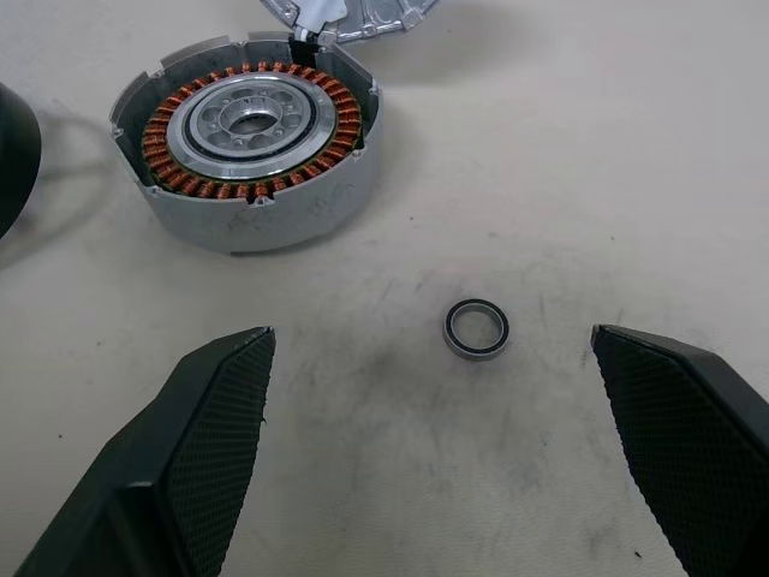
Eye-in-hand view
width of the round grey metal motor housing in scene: 8.5 cm
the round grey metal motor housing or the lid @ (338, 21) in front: The round grey metal motor housing
